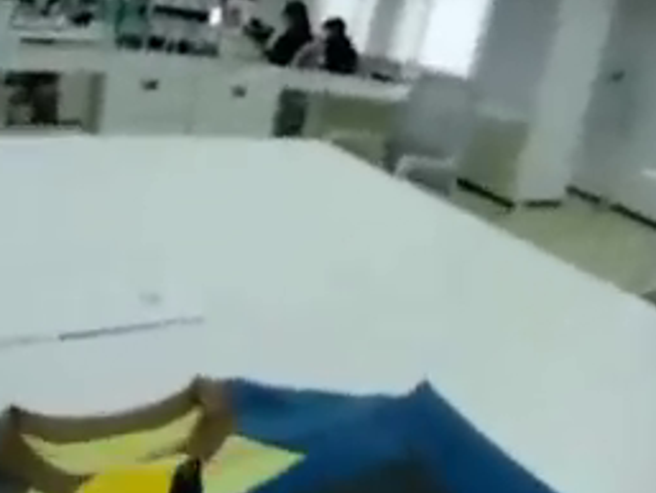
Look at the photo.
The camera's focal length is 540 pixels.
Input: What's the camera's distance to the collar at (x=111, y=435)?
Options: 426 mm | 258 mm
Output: 258 mm
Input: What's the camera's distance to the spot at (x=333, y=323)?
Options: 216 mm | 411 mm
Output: 411 mm
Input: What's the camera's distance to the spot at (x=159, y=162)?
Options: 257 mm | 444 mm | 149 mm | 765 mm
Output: 765 mm
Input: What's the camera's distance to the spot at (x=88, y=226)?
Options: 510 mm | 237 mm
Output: 510 mm
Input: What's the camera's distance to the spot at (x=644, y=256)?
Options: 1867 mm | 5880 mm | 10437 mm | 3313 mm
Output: 3313 mm
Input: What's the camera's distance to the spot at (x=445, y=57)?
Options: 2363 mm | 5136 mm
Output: 5136 mm
